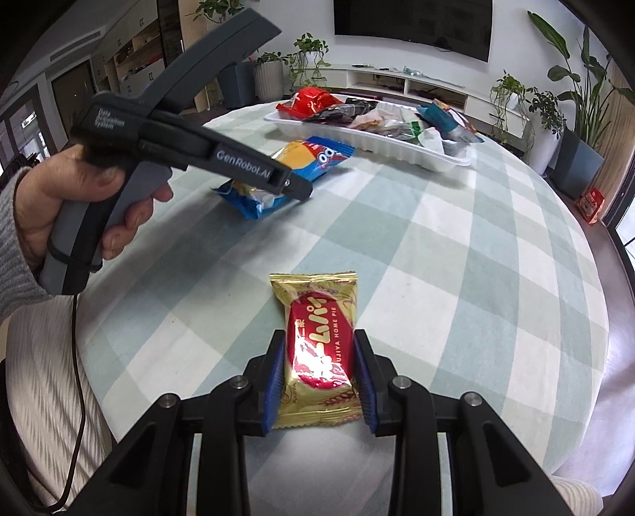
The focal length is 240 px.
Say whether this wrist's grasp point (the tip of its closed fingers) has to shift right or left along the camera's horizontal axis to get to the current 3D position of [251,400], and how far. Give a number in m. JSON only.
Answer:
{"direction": "left", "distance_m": 0.023}

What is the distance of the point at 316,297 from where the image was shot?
121mm

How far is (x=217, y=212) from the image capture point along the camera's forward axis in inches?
7.42

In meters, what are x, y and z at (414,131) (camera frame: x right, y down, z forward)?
(0.111, -0.167, 0.231)

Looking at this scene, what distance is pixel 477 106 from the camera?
1293 mm

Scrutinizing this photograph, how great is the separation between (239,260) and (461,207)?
7.72 inches

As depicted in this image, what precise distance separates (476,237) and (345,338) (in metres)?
0.144

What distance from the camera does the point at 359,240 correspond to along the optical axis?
0.541 feet

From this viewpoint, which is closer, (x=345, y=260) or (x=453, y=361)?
(x=453, y=361)

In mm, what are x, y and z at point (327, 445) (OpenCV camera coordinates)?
(4, 79, 92)

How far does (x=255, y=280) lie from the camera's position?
0.146 m

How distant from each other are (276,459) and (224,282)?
4.21 inches

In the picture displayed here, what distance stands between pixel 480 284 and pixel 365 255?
8.4 cm

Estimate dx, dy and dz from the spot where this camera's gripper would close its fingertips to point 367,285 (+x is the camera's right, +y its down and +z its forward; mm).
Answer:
(28, -30, 13)

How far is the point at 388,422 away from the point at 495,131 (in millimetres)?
2369

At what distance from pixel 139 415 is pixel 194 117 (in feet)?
9.967

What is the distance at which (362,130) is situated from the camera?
0.809ft

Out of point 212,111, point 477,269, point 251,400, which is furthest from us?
point 212,111

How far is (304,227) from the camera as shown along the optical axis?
173 mm

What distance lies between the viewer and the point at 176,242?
170mm

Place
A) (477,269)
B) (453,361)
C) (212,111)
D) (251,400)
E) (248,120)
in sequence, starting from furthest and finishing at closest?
(212,111)
(248,120)
(477,269)
(453,361)
(251,400)

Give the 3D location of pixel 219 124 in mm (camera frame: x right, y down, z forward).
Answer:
(-178, -272, 349)

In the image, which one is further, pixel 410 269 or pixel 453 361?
pixel 410 269

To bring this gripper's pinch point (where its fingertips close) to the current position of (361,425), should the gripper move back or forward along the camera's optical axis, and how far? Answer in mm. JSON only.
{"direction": "back", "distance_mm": 32}

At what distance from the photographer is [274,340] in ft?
0.337

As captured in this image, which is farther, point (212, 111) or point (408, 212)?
point (212, 111)

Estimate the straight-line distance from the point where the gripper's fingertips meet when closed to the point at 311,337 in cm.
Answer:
2.4
